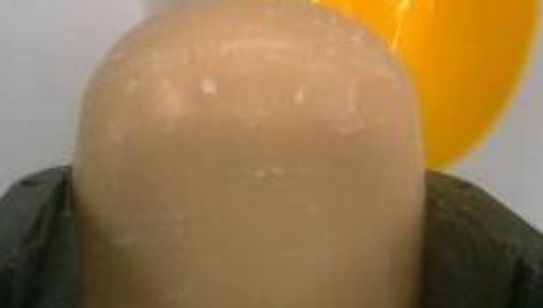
Prompt: Could you tell me how far apart point [510, 247] and point [376, 179] really are? Use a full sentence.
Response: Point [510, 247] and point [376, 179] sit about 19 millimeters from each other.

Prompt: Please tell me the depth of point [303, 161] as seen from the camera. Use a full sentence.
Response: In camera coordinates, point [303, 161] has a depth of 78 millimeters.

Prompt: Please report the distance between the lens and point [376, 179]. Use a full sentence.
Response: Point [376, 179] is at a depth of 83 millimeters.

Prompt: From this vantage point, how far off is point [381, 146]? Use a full sentence.
Response: The distance from the camera to point [381, 146] is 83 millimeters.

Prompt: How far is point [453, 200] from me, looking through this camera? Use a full sentence.
Response: Point [453, 200] is at a depth of 91 millimeters.

Prompt: does point [96, 273] exceed 100 millimeters in distance from the camera
Response: Nope

